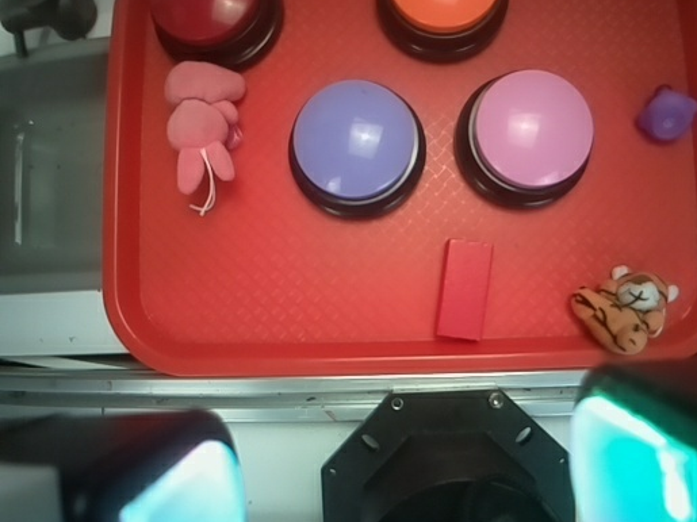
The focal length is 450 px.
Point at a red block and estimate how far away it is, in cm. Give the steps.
Location: (466, 288)
Opposite edges: (457, 338), (470, 241)
Apparent size = √((470 - 457)² + (338 - 241)²) = 98 px
Physical size ≈ 6.1 cm
Depth = focal length · physical size / apparent size = 450 · 6.1 / 98 = 28.0 cm
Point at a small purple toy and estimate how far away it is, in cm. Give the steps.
Location: (667, 112)
Opposite edges: (654, 141), (679, 91)
Apparent size = √((679 - 654)² + (141 - 91)²) = 56 px
Physical size ≈ 3.3 cm
Depth = focal length · physical size / apparent size = 450 · 3.3 / 56 = 26.5 cm
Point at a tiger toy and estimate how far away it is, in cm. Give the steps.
Location: (624, 309)
Opposite edges: (593, 335), (656, 277)
Apparent size = √((656 - 593)² + (335 - 277)²) = 86 px
Physical size ≈ 5.2 cm
Depth = focal length · physical size / apparent size = 450 · 5.2 / 86 = 27.2 cm
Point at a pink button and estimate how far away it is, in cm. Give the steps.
Location: (531, 130)
Opposite edges: (471, 129), (593, 129)
Apparent size = 593 - 471 = 122 px
Physical size ≈ 7.4 cm
Depth = focal length · physical size / apparent size = 450 · 7.4 / 122 = 27.3 cm
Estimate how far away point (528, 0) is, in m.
0.299
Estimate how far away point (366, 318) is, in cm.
28.8
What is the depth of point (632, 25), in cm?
30.0
